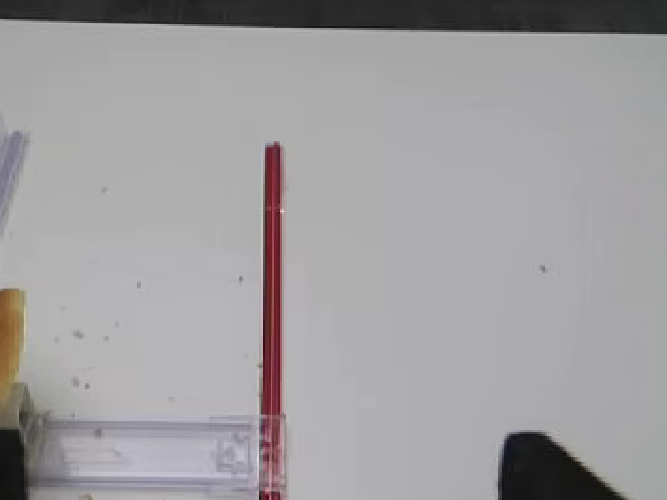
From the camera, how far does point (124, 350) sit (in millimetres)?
461

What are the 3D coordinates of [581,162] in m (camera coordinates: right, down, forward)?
(0.156, -0.055, 0.593)

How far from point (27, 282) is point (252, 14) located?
3.820 ft

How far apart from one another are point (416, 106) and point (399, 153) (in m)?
0.05

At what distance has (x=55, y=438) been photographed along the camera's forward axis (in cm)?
42.2

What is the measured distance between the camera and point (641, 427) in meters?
0.46

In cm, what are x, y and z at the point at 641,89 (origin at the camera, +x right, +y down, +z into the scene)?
(21.1, -11.1, 65.4)

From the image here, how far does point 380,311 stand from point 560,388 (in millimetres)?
98

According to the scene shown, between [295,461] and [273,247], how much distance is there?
0.14 metres

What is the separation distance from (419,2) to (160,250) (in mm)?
1227

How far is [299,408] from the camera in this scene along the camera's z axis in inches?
17.55

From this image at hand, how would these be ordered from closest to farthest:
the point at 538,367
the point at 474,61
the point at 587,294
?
1. the point at 538,367
2. the point at 587,294
3. the point at 474,61

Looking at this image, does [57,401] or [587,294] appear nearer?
[57,401]

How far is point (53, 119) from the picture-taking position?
582mm

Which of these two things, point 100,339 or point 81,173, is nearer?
point 100,339

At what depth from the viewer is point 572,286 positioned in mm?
519

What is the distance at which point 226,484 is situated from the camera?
415mm

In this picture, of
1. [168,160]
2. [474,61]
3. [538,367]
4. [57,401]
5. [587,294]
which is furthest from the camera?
[474,61]

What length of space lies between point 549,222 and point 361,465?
0.671ft

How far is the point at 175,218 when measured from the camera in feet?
1.74

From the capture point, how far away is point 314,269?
51.0 cm

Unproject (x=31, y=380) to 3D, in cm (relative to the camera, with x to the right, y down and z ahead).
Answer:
(-14.9, 6.4, 44.3)

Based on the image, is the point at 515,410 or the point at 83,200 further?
the point at 83,200
